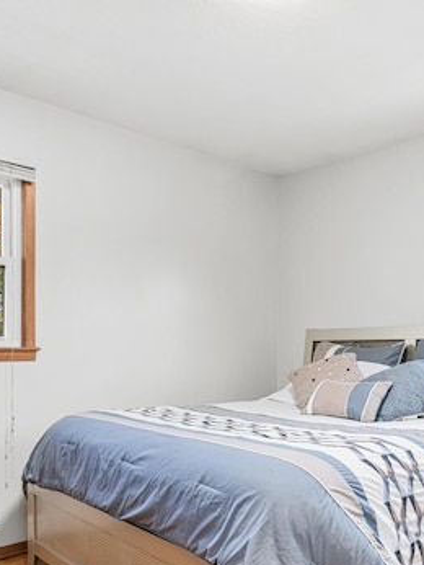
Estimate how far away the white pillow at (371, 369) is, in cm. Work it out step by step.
Edges: (362, 377), (390, 366)
Real size ≈ 16.8 cm
Apparent size = √((390 - 362)² + (377 - 366)²) = 30 px
Focal length ≈ 560 px
Distance = focal length × real size / apparent size = 560 × 16.8 / 30 = 313.6 cm
